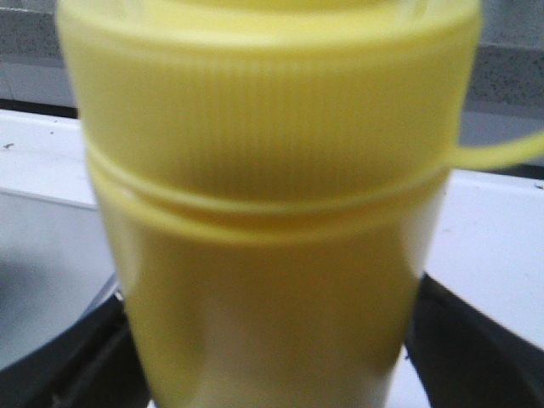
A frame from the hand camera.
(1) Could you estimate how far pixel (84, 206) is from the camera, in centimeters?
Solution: 22.7
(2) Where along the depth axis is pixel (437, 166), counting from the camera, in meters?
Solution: 0.251
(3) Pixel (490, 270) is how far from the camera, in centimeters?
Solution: 24.3
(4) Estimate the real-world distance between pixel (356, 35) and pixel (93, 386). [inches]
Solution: 7.8
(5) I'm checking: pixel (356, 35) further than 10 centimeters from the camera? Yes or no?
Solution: yes
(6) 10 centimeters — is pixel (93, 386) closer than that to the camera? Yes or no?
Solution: yes
